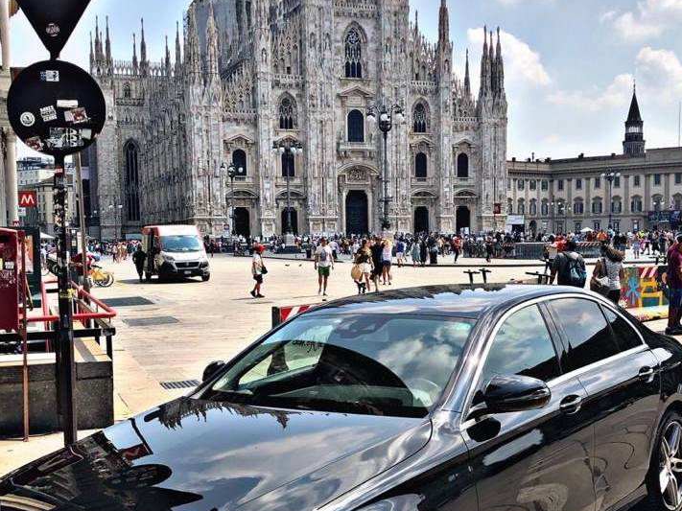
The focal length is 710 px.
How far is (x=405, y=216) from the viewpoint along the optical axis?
212 ft

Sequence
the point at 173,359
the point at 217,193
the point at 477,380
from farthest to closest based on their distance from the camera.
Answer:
the point at 217,193
the point at 173,359
the point at 477,380

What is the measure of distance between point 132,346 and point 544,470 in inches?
357

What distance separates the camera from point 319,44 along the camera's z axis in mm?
60693

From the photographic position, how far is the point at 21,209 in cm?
2658

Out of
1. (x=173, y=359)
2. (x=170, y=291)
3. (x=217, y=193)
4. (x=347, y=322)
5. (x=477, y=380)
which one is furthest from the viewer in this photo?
(x=217, y=193)

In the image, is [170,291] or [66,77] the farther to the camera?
[170,291]

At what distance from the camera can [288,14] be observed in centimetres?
6485

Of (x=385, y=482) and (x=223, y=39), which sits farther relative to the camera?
(x=223, y=39)

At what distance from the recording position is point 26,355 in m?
5.69

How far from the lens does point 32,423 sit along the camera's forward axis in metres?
5.85

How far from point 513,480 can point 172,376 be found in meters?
6.27

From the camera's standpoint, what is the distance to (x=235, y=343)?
11107mm

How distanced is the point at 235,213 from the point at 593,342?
5781cm

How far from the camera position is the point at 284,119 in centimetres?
6116

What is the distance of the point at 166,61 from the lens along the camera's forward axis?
247ft

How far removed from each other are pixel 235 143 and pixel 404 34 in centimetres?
1876

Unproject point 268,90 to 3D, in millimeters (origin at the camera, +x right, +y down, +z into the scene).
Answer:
(-6149, -13906, 59317)

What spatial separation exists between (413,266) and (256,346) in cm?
3252

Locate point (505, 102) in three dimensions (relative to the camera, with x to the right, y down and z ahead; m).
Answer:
(15.67, -14.68, 67.80)

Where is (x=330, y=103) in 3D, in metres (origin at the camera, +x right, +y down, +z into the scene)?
(-0.92, -13.27, 61.34)

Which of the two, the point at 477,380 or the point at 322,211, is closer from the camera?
the point at 477,380

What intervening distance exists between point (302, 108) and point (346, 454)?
6027cm
